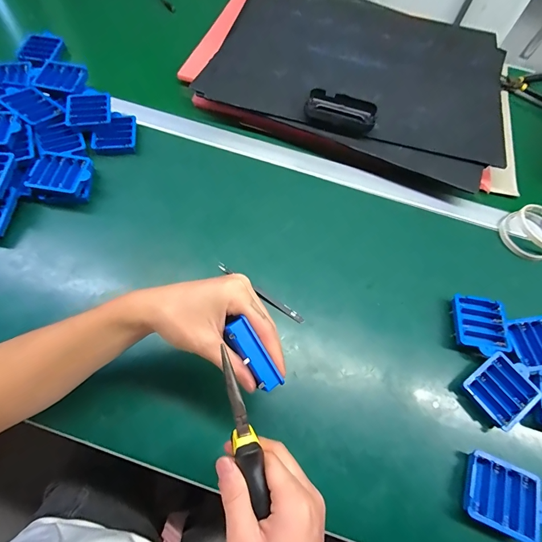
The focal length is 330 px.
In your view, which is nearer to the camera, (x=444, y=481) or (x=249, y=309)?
(x=249, y=309)

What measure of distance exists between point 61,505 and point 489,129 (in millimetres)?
873

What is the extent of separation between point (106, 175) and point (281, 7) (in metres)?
0.471

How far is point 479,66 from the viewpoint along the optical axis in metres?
0.590

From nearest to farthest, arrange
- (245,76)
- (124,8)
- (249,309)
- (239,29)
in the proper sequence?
(249,309) → (245,76) → (239,29) → (124,8)

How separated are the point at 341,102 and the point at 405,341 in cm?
36.9

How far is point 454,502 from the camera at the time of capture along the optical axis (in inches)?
14.21

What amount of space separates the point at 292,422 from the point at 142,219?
1.136 ft

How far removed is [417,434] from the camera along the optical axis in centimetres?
38.4

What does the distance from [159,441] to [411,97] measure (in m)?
0.626

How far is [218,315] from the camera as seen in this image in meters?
0.273

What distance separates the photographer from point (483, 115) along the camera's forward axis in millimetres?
548

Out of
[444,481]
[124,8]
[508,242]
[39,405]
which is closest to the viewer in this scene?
[39,405]

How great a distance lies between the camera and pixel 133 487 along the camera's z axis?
633 millimetres

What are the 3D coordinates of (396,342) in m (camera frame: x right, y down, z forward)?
(0.162, 0.092, 0.431)

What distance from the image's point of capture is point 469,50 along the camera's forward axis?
0.602 meters

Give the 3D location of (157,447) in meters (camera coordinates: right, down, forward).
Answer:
(-0.118, 0.185, 0.348)

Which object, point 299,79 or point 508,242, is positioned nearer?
point 508,242

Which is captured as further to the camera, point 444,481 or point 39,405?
point 444,481

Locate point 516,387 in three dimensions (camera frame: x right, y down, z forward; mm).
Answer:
(291, 138, 395)

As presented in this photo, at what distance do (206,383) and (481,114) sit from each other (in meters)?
0.595

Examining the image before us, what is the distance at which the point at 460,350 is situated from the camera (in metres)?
0.427

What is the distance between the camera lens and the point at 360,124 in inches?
19.98
